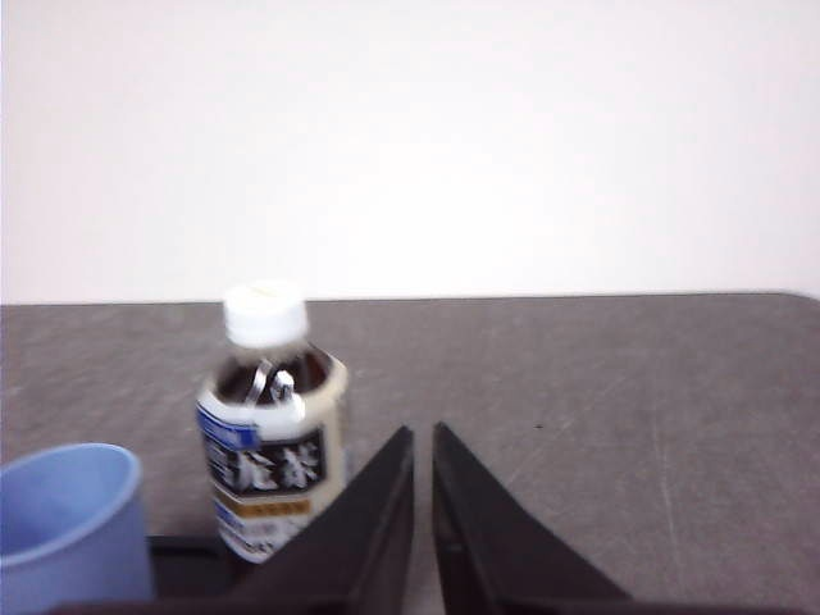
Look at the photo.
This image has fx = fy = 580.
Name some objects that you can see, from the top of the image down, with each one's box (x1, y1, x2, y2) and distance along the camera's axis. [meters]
1. brown bottle: [197, 281, 347, 564], 0.216 m
2. blue plastic cup: [0, 443, 154, 615], 0.307 m

